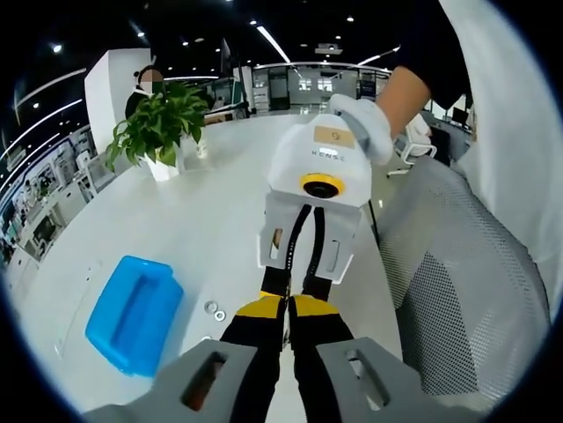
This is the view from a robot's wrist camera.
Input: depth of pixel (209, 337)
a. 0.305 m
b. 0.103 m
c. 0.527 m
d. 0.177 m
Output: d
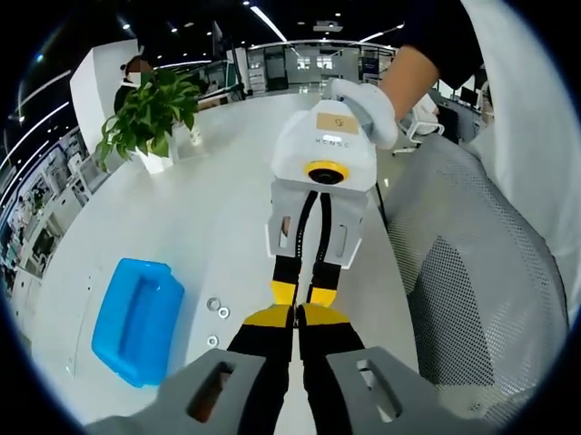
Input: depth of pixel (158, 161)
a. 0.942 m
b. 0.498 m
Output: b
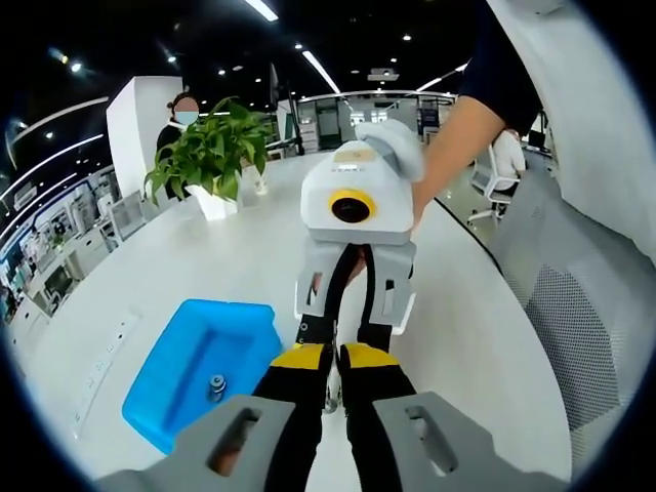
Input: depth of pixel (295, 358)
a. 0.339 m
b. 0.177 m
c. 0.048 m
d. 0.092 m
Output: d
